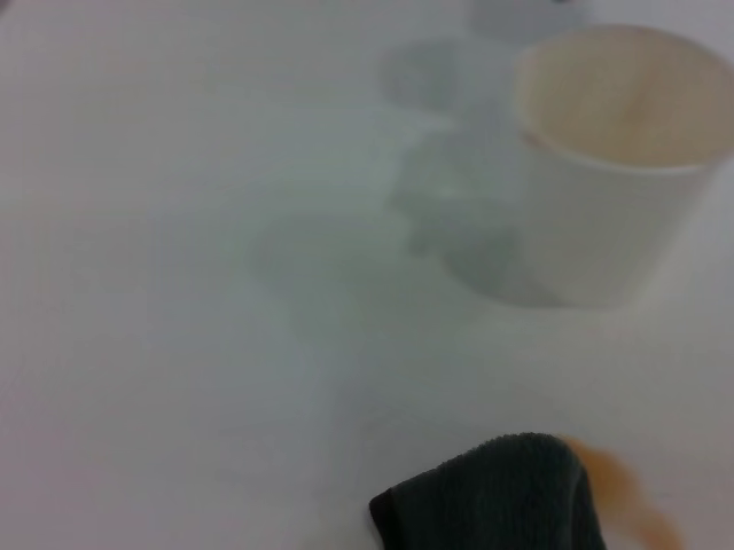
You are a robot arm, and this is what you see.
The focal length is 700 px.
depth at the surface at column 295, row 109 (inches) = 13.5
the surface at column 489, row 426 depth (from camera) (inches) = 9.3
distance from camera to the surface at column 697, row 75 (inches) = 8.7
